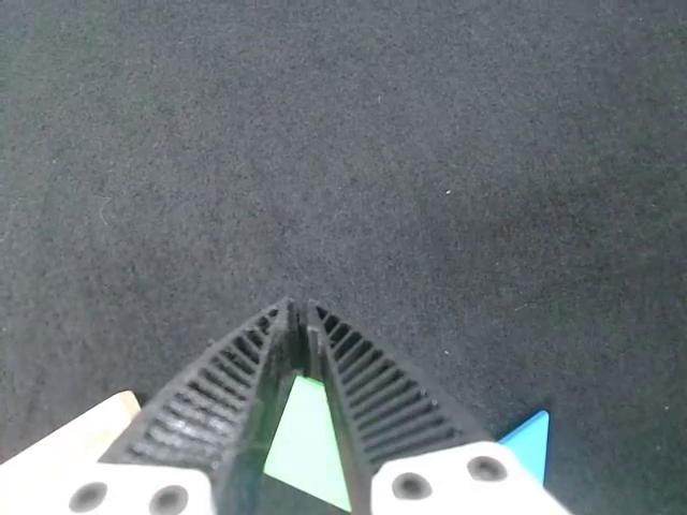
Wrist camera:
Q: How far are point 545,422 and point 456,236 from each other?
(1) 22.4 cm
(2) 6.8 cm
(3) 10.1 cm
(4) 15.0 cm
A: 2
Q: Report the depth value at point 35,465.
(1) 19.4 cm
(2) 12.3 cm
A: 1
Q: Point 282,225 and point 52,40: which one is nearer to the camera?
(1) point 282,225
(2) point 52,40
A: 1
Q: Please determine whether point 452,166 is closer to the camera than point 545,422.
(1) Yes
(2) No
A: 2
